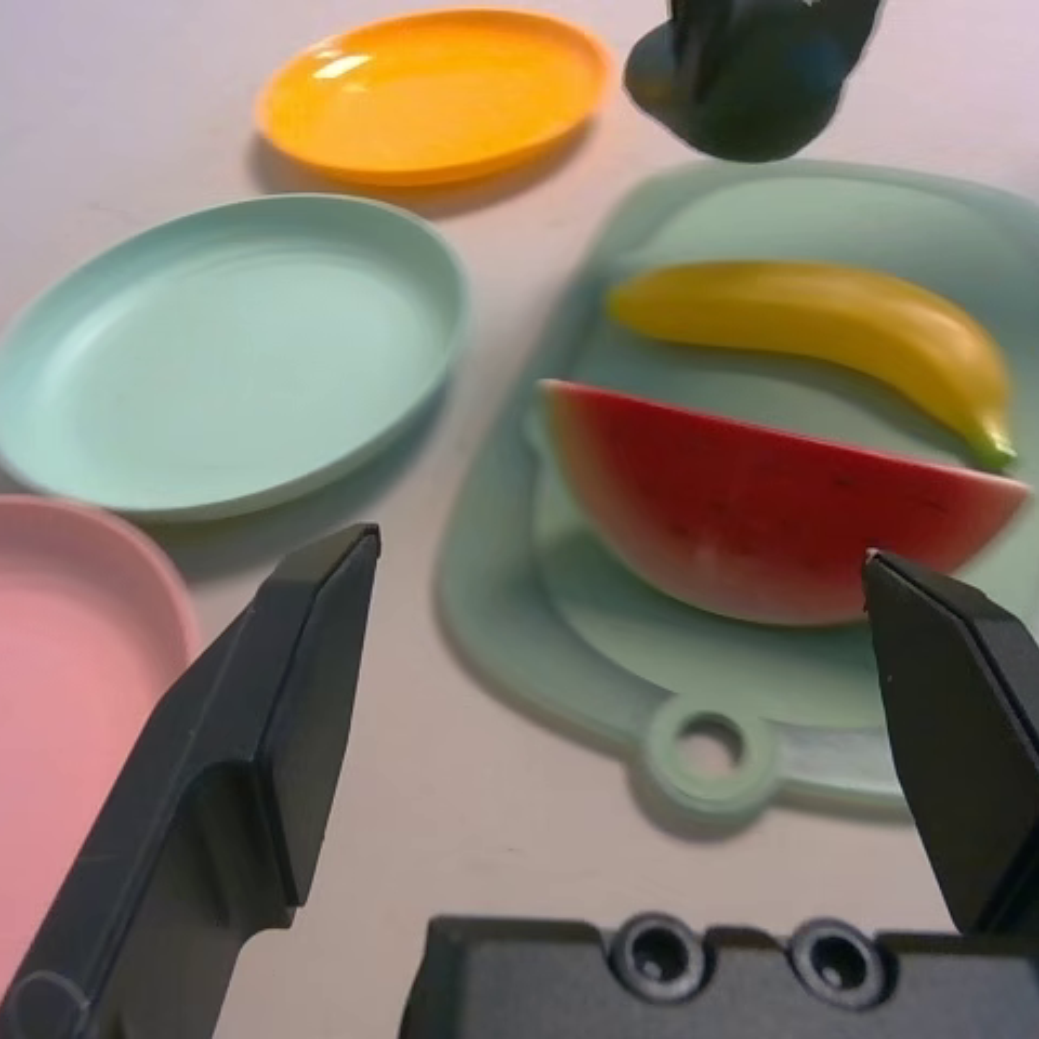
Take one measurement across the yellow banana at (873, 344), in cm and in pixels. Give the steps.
True size ≈ 13.7 cm
Endpoints: (669, 266), (1006, 396)
Size in the image = √((1006 − 669)² + (396 − 266)²) = 361 px
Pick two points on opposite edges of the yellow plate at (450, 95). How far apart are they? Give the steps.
True size ≈ 20.7 cm
Endpoints: (258, 117), (606, 78)
Size in the image = √((606 − 258)² + (117 − 78)²) = 350 px
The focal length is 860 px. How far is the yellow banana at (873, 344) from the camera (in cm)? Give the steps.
Depth = focal length × true size / size in the image = 860 × 13.7 / 361 = 32.6 cm
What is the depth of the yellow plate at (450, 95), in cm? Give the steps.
Depth = focal length × true size / size in the image = 860 × 20.7 / 350 = 50.9 cm
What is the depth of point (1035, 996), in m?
0.058
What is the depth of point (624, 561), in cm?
26.0
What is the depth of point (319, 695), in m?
0.097
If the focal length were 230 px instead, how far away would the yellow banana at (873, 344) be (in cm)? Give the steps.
Depth = focal length × true size / size in the image = 230 × 13.7 / 361 = 8.7 cm
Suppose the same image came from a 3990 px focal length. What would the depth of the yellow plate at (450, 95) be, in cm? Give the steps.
Depth = focal length × true size / size in the image = 3990 × 20.7 / 350 = 236.0 cm
